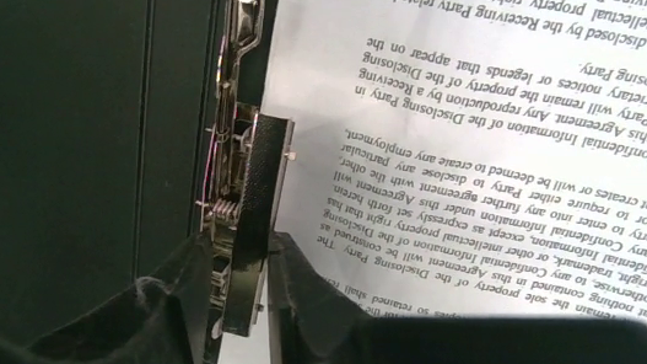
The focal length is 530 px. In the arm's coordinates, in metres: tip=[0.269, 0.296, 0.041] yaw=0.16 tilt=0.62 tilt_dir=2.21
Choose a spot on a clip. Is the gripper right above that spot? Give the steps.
Clip: pixel (249, 139)
Where the gripper would land: (240, 239)
Error right in the image ~ -0.001 m
Error up in the image ~ 0.026 m
Image right, in the arm's axes = (cos(yaw), sin(yaw)) = (cos(0.16), sin(0.16)) = (0.987, 0.159)
Image up, in the arm's axes = (-sin(yaw), cos(yaw)) = (-0.159, 0.987)
Move = error right * image right + error up * image up = -0.001 * (0.987, 0.159) + 0.026 * (-0.159, 0.987) = (-0.005, 0.026) m
Target = tip + move = (0.269, 0.296) + (-0.005, 0.026) = (0.264, 0.322) m
Distance to move = sqrt((-0.005)**2 + 0.026**2) = 0.026 m
Lined up (within 0.02 m)? 0.026 >= 0.02, so no
